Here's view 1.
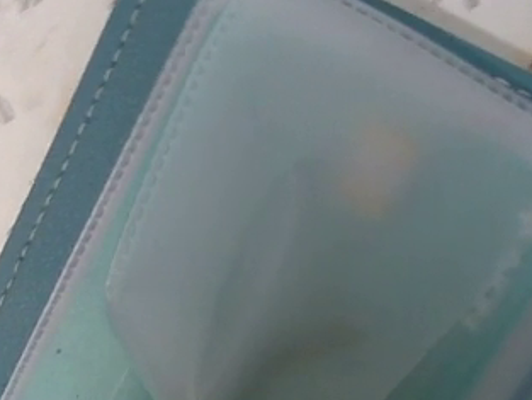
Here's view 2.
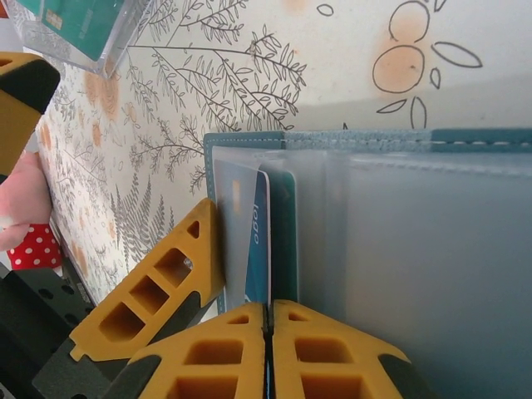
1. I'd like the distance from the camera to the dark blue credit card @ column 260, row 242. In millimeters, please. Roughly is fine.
98 millimetres
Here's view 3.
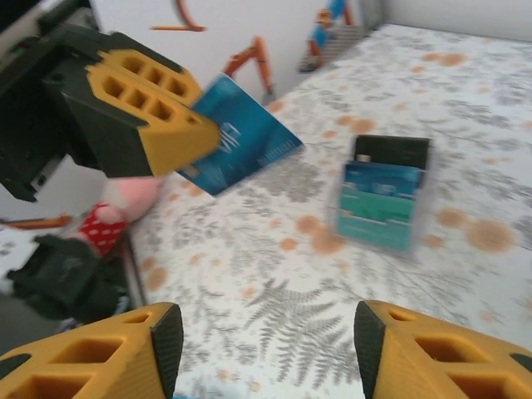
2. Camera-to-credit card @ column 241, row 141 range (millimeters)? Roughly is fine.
173 millimetres
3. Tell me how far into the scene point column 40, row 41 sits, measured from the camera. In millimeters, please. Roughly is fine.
151 millimetres
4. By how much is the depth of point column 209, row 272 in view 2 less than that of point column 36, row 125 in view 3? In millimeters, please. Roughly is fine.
41 millimetres
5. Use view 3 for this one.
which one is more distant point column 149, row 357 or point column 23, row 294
Point column 23, row 294
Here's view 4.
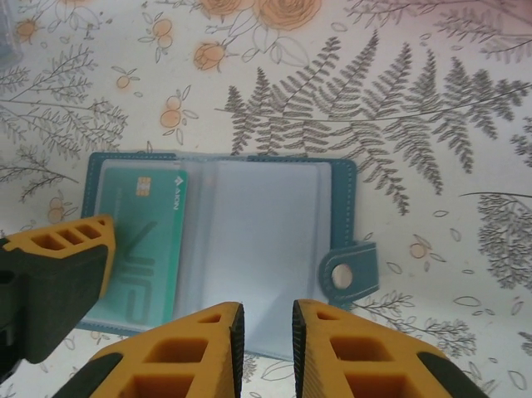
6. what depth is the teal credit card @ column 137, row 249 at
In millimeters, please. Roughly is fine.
182 millimetres
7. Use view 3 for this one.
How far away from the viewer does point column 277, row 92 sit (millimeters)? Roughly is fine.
793 millimetres
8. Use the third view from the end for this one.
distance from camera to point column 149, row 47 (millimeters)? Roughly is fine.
172 millimetres
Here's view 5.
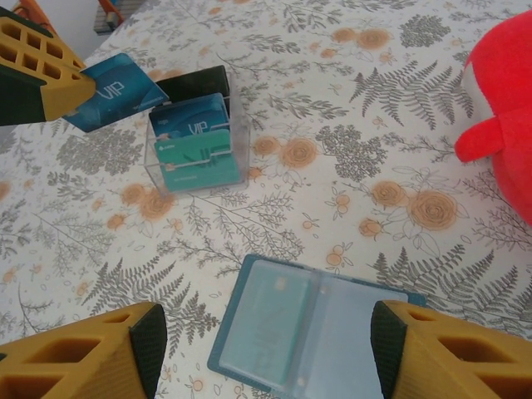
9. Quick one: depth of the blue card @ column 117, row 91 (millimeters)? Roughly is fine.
247 millimetres
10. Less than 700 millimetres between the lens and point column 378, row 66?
Yes
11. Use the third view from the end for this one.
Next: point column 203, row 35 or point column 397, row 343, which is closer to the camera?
Point column 397, row 343
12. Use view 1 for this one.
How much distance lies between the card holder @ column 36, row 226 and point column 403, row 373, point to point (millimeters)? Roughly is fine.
59 millimetres
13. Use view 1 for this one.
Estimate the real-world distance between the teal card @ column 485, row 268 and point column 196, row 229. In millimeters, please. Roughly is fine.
39 millimetres
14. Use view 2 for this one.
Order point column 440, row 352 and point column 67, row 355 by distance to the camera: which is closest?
Point column 440, row 352
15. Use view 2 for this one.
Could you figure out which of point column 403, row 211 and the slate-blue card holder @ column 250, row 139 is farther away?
The slate-blue card holder @ column 250, row 139
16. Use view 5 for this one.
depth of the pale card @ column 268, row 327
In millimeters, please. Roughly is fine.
274 millimetres
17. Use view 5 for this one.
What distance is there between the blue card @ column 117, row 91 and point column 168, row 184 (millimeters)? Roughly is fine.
138 millimetres
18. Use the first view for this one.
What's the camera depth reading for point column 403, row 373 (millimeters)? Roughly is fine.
92 millimetres
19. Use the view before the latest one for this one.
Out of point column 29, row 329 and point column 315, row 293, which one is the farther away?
Point column 315, row 293
